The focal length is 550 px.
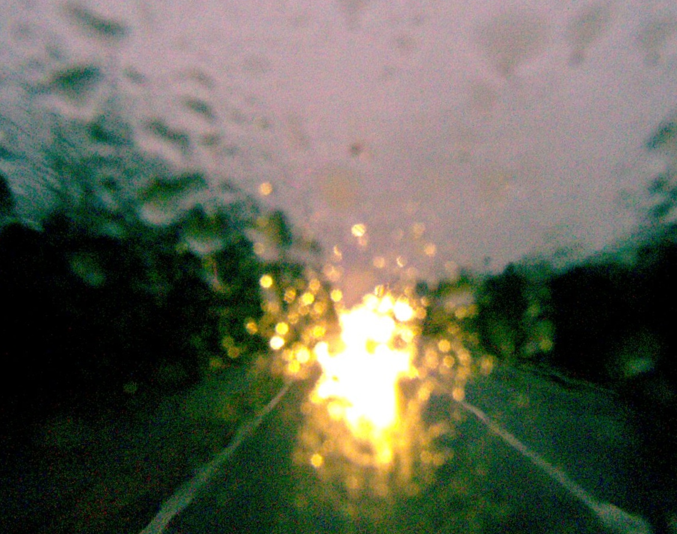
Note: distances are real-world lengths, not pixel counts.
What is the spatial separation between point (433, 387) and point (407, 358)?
8.16 m

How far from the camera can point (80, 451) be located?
8.01 metres

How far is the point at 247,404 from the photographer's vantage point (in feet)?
37.0

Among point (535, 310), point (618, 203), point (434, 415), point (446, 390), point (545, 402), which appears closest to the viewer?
point (434, 415)

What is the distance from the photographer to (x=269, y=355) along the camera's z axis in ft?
88.3

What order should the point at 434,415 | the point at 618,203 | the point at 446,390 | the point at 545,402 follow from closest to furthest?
the point at 434,415, the point at 545,402, the point at 446,390, the point at 618,203

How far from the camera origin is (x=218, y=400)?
499 inches

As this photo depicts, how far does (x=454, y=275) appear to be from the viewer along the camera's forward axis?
113 inches

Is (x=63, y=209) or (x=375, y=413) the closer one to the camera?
(x=375, y=413)

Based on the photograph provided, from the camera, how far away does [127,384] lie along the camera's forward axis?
46.1ft

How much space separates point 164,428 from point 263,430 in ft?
8.06

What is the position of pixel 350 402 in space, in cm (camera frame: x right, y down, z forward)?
(23, 264, 1017)

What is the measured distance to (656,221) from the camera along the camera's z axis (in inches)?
662

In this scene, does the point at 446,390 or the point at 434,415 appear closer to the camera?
the point at 434,415

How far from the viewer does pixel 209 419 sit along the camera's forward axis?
10.1 metres

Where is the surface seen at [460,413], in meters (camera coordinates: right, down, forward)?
(2.06, 2.50, 8.91)

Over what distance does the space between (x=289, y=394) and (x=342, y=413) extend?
280 centimetres

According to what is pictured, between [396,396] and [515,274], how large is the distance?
203 ft

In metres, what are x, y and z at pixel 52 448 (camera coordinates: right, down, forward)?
(-4.50, 2.90, 8.47)

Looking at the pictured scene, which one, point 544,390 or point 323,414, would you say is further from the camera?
point 544,390

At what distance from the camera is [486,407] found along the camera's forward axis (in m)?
9.41

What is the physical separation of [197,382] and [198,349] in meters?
5.15

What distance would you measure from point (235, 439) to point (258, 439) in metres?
0.33
